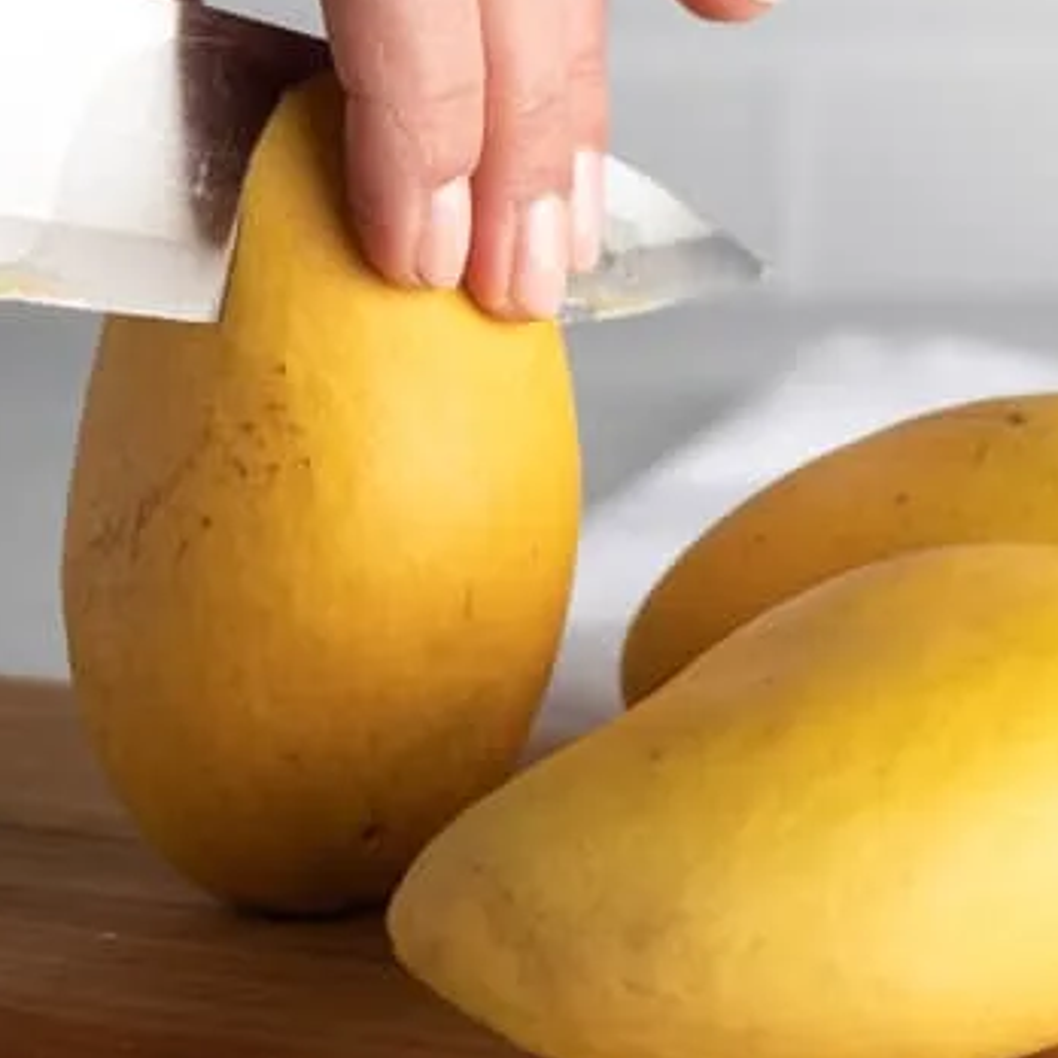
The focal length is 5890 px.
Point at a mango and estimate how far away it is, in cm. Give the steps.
Position in the image: (317, 554)
Endpoints: (287, 913), (335, 92)
Apparent span = √((335 − 287)² + (913 − 92)²) = 822 px
True span ≈ 12.4 cm
Depth = focal length × true span ÷ apparent span = 5890 × 12.4 ÷ 822 = 88.9 cm
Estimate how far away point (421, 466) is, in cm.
88.1
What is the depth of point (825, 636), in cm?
82.1
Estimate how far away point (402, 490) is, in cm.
87.9
